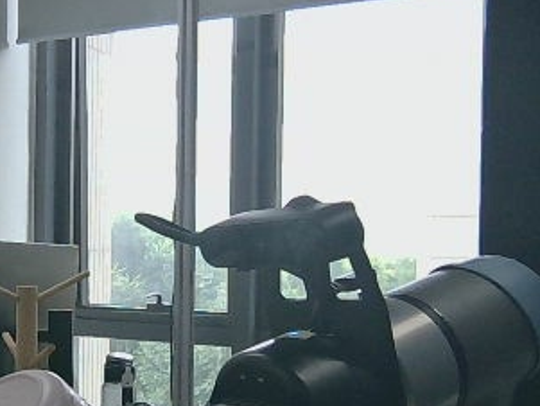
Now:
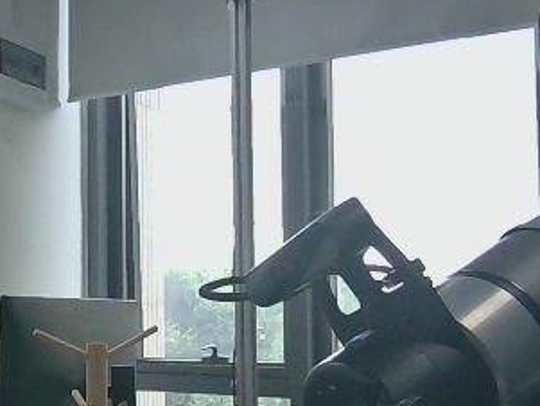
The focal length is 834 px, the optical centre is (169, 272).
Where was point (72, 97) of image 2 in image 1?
[21, 39]
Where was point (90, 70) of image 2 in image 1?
[40, 12]
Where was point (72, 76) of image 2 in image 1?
[22, 17]
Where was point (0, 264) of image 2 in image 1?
out of view
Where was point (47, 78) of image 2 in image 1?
out of view
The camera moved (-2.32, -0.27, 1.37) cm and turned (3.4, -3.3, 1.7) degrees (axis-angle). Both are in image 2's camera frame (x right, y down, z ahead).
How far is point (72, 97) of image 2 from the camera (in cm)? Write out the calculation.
Match in image 1: (21, 39)
Lens distortion: small
Without the rotation = (21, 39) rotated by (-3.4, 3.3, -1.7) degrees = (66, 97)
Disparity in x = 66 - 72 = -6 px, too small to triangulate
Depth: about 310.0 cm
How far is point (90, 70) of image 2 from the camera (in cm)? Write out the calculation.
Match in image 1: (40, 12)
Lens distortion: small
Without the rotation = (40, 12) rotated by (-3.4, 3.3, -1.7) degrees = (84, 70)
Disparity in x = 84 - 90 = -6 px, too small to triangulate
Depth: about 305.7 cm
